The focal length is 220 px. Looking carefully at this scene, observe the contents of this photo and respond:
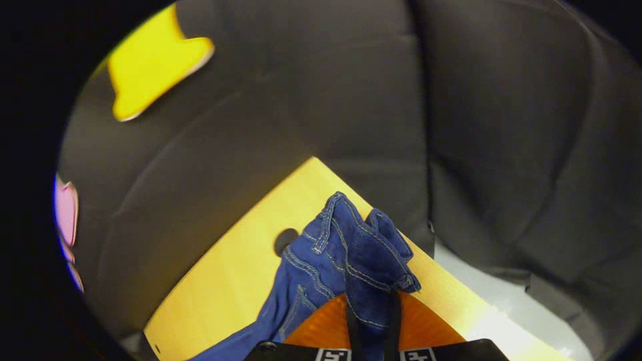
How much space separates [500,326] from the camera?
0.11 metres

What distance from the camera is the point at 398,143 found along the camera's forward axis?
17.51 inches

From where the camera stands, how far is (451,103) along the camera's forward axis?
1.105ft

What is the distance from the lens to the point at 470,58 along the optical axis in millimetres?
238

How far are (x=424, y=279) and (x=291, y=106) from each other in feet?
1.11

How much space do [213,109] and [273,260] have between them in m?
0.28

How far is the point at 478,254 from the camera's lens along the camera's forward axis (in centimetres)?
56.2

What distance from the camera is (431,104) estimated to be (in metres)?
0.38

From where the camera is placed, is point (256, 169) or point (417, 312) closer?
point (417, 312)

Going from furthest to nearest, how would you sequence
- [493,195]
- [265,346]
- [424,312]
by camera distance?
[493,195] > [424,312] > [265,346]

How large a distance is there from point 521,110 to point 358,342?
41.4cm

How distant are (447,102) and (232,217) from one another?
0.52 m

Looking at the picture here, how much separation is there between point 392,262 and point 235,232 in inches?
14.28

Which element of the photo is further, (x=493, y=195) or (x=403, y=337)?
(x=493, y=195)

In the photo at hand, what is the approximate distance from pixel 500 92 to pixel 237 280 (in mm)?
594

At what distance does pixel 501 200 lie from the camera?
0.37 m

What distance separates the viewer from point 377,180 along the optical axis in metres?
0.51

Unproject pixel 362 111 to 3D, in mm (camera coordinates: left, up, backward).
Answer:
(-72, 148, -376)

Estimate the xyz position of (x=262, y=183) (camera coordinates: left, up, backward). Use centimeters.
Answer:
(12.0, -0.6, -42.6)

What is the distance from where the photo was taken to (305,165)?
460 mm

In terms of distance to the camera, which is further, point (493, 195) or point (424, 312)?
point (493, 195)

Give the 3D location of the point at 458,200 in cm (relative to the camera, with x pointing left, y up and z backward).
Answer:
(-37.5, -5.6, -49.4)

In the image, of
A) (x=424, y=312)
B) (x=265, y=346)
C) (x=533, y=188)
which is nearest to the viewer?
(x=265, y=346)
